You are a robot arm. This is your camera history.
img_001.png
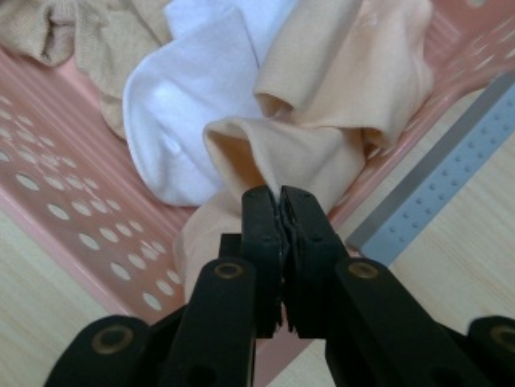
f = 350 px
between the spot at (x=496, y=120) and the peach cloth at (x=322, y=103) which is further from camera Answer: The peach cloth at (x=322, y=103) is the more distant one.
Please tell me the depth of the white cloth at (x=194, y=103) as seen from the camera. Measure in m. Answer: Roughly 0.167 metres from the viewpoint.
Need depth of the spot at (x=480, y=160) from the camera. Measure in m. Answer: 0.111 metres or so.
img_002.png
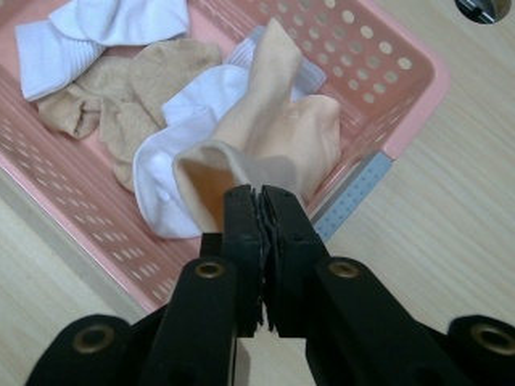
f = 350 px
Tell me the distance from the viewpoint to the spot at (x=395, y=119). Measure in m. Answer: 0.216 metres.
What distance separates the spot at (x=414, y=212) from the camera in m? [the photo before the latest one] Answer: Roughly 0.109 metres from the viewpoint.
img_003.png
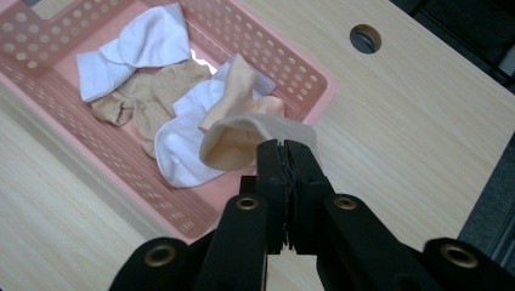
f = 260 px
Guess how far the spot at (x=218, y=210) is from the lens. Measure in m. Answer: Its depth is about 0.305 metres.
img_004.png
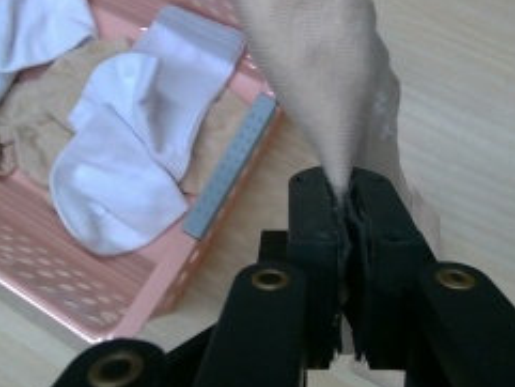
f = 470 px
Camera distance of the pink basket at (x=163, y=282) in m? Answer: Approximately 0.225 metres.
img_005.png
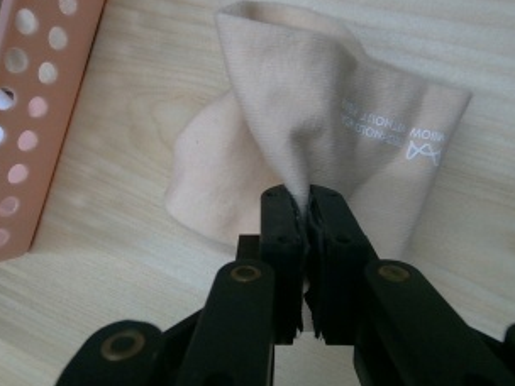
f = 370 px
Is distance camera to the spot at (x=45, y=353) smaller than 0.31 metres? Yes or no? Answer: yes
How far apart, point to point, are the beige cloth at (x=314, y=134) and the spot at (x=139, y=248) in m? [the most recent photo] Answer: Somewhere around 0.104 metres.
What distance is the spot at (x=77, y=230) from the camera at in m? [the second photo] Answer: I'd say 0.169 metres.
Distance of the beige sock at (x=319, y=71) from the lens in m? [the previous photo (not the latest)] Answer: 0.102 metres or so.
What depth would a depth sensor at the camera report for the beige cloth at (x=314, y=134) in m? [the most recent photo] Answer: About 0.109 metres from the camera.
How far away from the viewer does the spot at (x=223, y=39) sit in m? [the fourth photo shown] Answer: 0.323 metres, roughly.
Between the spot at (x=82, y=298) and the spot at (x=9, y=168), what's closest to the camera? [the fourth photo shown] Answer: It's the spot at (x=82, y=298).
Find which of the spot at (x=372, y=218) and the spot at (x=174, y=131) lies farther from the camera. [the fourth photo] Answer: The spot at (x=174, y=131) is deeper.
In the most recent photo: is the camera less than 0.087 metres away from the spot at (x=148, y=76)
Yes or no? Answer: no
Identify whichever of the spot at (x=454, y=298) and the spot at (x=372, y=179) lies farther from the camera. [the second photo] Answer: The spot at (x=454, y=298) is more distant.
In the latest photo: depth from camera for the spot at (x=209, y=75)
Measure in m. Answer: Roughly 0.162 metres.
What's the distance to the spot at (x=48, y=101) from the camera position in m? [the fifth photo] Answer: Approximately 0.161 metres.
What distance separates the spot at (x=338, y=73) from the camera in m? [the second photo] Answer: 0.267 metres or so.
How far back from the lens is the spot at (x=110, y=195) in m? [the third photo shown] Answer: Maybe 0.295 metres.
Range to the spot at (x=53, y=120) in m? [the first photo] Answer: Roughly 0.183 metres.
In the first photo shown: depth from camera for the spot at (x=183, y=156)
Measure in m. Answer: It's roughly 0.177 metres from the lens.
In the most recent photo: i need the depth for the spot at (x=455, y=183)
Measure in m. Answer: The camera is 0.139 metres from the spot at (x=455, y=183).
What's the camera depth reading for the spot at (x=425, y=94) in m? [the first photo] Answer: Estimated at 0.162 metres.
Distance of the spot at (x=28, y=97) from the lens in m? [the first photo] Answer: That's 0.183 metres.
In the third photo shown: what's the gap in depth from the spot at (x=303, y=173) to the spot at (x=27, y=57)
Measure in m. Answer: By about 0.205 metres.
